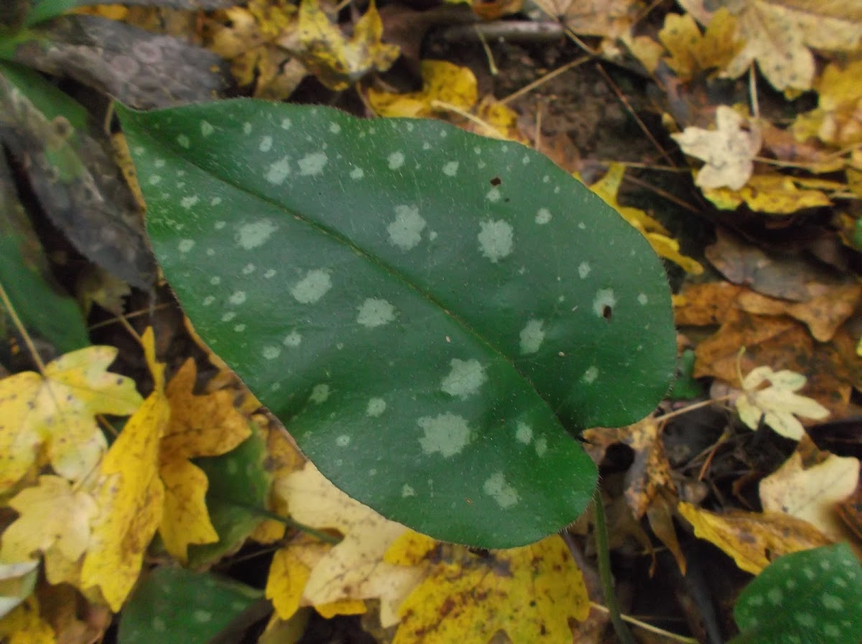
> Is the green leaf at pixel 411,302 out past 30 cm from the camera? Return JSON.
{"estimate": false}
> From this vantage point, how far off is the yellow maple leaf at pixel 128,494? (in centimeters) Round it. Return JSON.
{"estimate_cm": 16}
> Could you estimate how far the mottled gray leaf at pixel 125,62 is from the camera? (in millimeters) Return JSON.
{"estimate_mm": 178}
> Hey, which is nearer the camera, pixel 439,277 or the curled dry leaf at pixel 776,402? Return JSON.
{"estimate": "pixel 439,277"}
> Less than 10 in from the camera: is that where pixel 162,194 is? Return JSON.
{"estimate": true}
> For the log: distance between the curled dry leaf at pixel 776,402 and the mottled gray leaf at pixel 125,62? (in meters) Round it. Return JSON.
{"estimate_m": 0.16}
